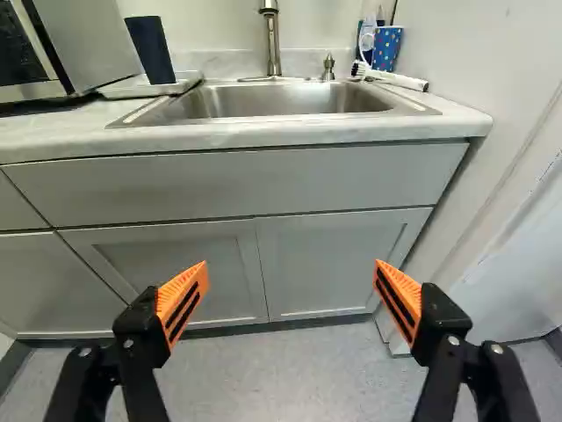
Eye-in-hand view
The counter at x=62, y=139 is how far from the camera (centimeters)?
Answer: Somewhere near 35.4 cm.
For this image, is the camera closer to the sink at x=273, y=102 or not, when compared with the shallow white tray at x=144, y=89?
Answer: No.
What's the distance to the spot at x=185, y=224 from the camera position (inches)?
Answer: Depth: 19.4 in.
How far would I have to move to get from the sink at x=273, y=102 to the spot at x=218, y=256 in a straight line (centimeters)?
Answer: Around 56.4 cm.
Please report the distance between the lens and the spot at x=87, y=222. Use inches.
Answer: It's about 18.3 in away.
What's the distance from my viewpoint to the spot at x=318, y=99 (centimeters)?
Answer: I'd estimate 75.4 cm.
